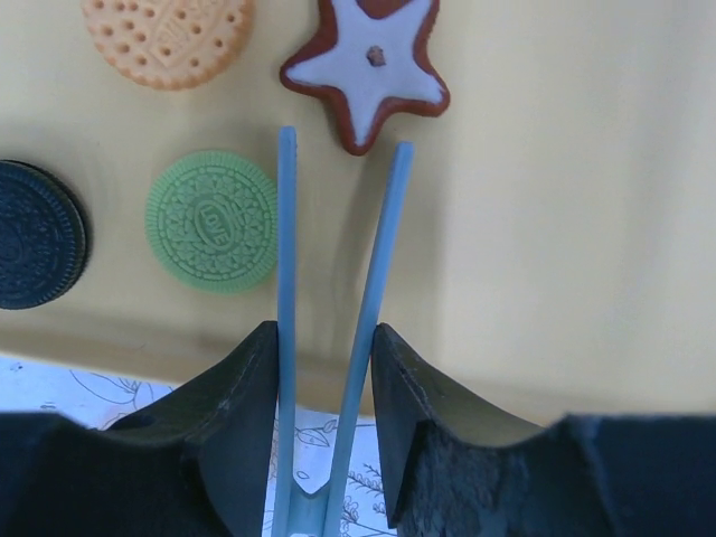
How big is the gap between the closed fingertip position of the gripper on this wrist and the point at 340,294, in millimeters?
17

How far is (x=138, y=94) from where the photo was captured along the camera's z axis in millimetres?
144

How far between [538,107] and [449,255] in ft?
0.172

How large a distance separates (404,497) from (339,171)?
9.9cm

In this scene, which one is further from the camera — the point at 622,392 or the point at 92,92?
the point at 622,392

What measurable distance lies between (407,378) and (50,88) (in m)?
0.136

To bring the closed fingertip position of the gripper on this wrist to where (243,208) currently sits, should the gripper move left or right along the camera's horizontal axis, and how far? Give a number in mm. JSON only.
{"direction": "left", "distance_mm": 25}

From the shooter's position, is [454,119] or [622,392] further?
[622,392]

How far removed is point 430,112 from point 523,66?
0.033m

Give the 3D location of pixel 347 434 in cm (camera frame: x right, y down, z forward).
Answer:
(-0.4, 5.4, 15.7)

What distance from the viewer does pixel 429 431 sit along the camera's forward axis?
7.1cm

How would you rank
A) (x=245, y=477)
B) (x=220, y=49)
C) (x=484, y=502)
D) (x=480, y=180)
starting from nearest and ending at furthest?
(x=484, y=502), (x=245, y=477), (x=220, y=49), (x=480, y=180)

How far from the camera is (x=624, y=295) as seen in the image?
0.166 metres

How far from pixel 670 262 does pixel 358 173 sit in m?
0.107

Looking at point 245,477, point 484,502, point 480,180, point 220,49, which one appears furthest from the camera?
point 480,180

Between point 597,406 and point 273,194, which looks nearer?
point 273,194

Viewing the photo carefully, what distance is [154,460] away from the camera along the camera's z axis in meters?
0.043

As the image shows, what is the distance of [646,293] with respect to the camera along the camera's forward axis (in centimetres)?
16.6

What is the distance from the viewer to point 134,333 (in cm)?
16.0

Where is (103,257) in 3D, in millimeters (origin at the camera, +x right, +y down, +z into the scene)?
(-84, -3, 153)

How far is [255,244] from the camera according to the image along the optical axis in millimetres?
148

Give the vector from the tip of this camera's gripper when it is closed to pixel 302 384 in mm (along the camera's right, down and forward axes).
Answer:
(-9, 20, 16)

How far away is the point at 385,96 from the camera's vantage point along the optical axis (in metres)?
0.139

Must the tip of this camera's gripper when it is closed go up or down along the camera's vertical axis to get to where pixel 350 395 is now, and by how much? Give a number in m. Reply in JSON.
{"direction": "down", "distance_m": 0.020}

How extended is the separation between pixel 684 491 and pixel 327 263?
0.131 metres

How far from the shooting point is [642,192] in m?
0.159

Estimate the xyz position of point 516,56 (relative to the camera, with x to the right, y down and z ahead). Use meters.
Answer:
(0.047, -0.063, 0.148)
